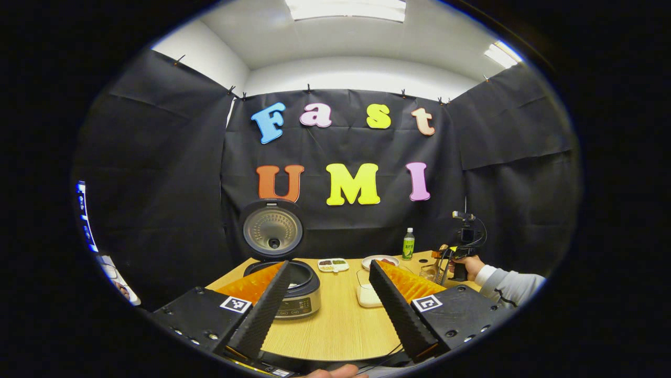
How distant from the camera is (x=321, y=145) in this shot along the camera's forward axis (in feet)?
3.450

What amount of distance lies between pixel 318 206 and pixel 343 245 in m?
0.322

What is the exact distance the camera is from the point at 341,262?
2.676 feet

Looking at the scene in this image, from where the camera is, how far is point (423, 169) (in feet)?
3.368

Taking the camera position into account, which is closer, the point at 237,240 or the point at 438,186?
the point at 237,240

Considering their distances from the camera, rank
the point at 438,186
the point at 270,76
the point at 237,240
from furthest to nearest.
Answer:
the point at 270,76
the point at 438,186
the point at 237,240

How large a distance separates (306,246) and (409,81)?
2108 mm

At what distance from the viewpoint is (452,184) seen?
3.353ft

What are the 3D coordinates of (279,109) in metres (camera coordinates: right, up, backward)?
(-0.407, 0.672, -1.028)

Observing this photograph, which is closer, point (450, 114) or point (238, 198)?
point (238, 198)

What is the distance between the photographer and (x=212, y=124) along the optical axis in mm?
801

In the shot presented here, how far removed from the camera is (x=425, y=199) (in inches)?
40.19

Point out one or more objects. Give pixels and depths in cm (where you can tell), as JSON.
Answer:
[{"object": "light wooden tabletop", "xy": [335, 320]}, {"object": "open rice cooker", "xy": [293, 293], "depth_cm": 32.2}, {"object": "divided dish", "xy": [333, 265], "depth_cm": 77.8}]

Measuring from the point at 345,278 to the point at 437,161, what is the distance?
1051 mm

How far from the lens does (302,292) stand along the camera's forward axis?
332mm

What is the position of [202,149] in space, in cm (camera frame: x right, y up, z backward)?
(-82.7, 29.9, -75.9)

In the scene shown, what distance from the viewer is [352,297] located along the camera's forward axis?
48.2 centimetres

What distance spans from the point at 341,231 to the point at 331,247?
131 millimetres
